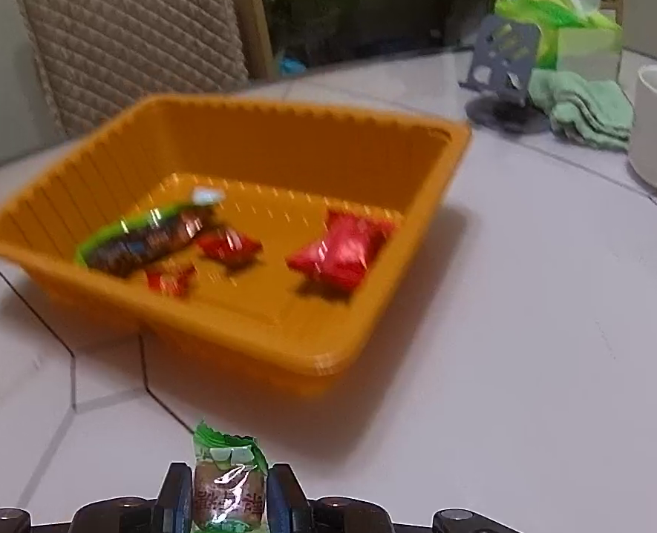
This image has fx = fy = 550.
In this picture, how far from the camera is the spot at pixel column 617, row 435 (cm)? ~24.4 cm
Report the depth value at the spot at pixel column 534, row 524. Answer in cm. ~21.5 cm
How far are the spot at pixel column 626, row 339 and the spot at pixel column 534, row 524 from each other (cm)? ~13.2 cm
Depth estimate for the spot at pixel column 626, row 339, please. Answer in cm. ~29.0 cm
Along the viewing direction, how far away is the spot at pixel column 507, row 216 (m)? ~0.382 m
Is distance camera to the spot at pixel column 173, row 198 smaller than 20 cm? nope
